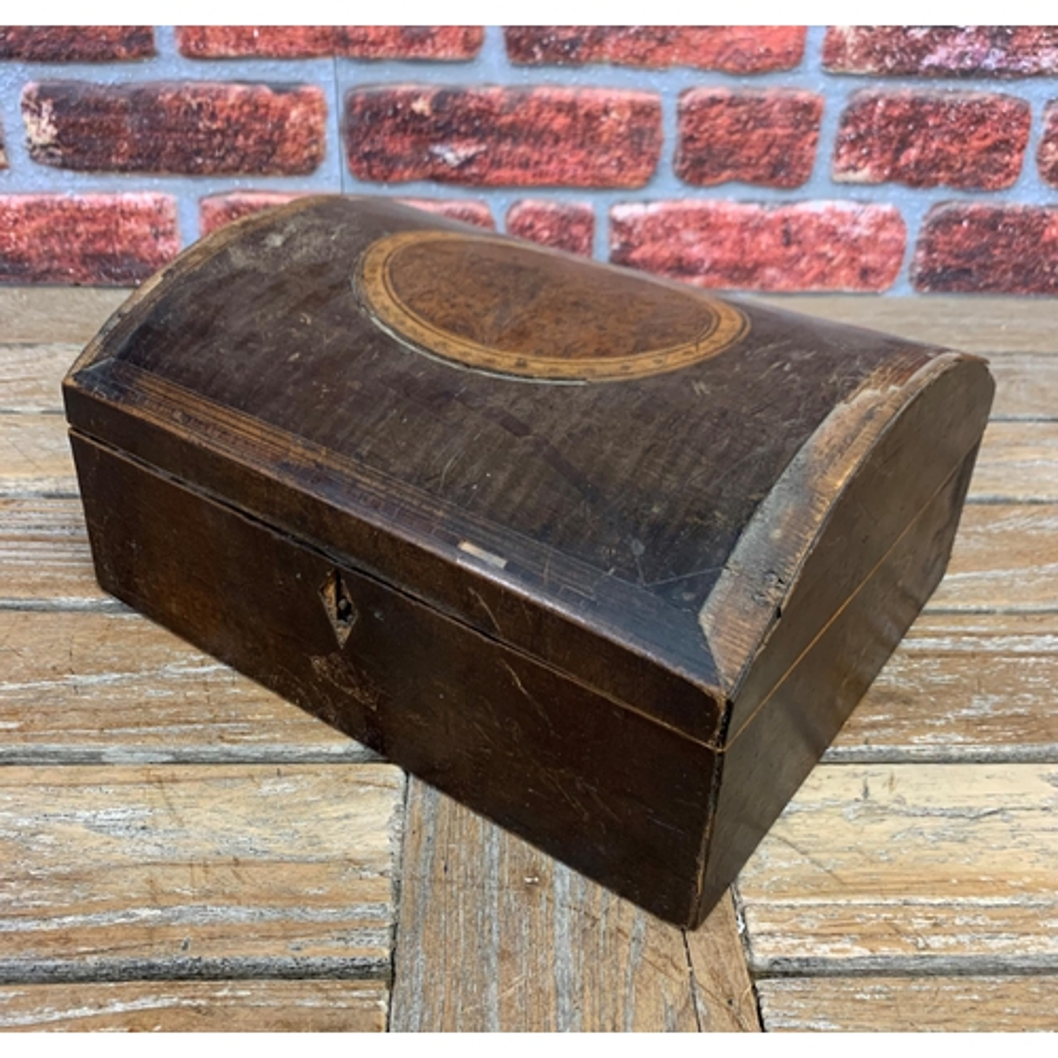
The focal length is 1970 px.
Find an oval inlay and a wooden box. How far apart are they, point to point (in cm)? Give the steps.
Oval inlay: at (536, 312), depth ≈ 61.1 cm
Wooden box: at (527, 515), depth ≈ 54.5 cm
Offset in the image plane ≈ 6.3 cm
Depth offset = 61.1 - 54.5 = 6.6 cm
Straight-line distance = √(offset in the image plane² + depth offset²) = √(6.3² + 6.6²) = 9.1 cm
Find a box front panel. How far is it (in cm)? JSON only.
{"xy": [411, 682], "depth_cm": 57.9}
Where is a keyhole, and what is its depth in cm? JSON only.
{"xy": [339, 606], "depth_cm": 58.6}
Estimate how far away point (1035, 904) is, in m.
0.56
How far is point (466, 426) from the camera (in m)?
0.57
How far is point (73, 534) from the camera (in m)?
0.70
